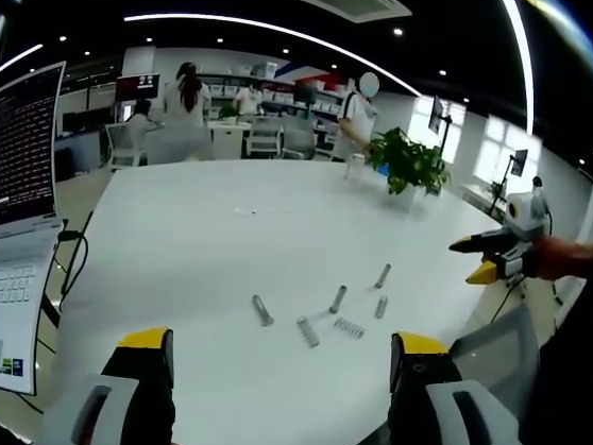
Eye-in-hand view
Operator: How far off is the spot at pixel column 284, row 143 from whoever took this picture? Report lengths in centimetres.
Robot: It's roughly 224.7 centimetres from the lens.
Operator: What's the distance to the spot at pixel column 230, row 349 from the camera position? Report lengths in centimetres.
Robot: About 27.1 centimetres.
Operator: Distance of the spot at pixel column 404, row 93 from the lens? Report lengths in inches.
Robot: That's 203.9 inches.
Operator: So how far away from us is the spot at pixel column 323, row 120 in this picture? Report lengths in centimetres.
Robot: Maybe 559.8 centimetres.
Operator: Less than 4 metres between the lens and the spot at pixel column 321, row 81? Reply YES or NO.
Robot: NO
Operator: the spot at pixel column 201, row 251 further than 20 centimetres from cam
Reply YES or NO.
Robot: YES
